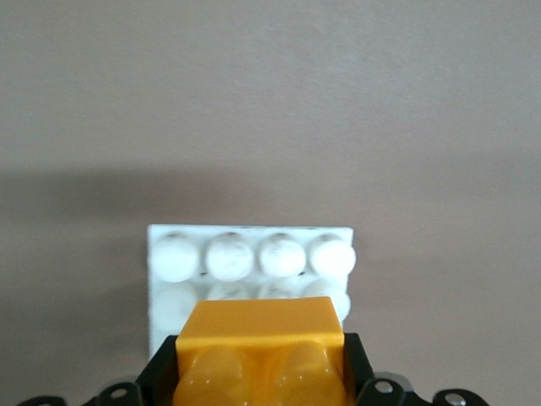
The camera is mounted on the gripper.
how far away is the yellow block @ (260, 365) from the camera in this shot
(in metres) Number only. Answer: 0.14
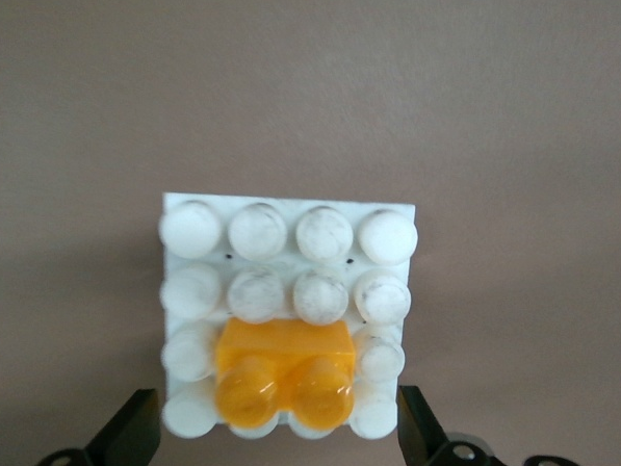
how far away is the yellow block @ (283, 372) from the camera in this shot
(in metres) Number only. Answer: 0.16
